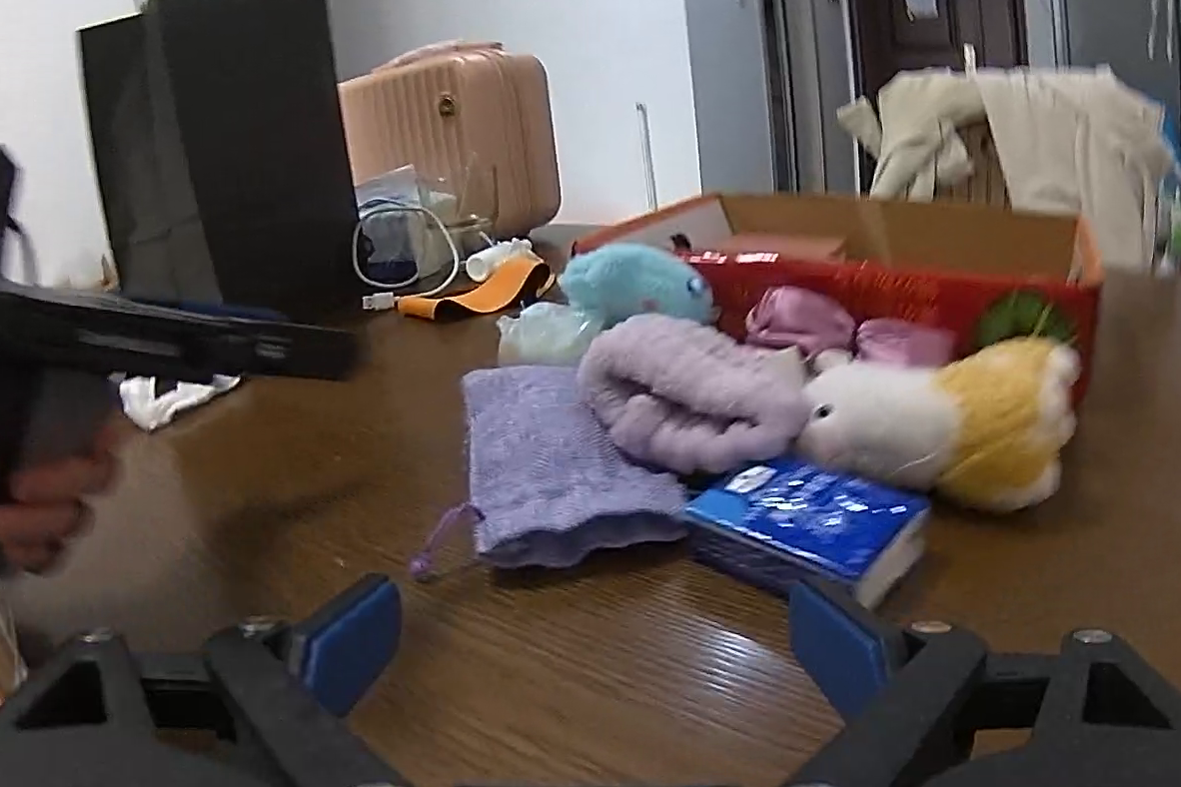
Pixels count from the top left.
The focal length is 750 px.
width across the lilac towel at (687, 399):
0.06 m
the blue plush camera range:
0.39 m
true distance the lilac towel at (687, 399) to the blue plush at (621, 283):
0.12 m
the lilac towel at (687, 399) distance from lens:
0.30 m
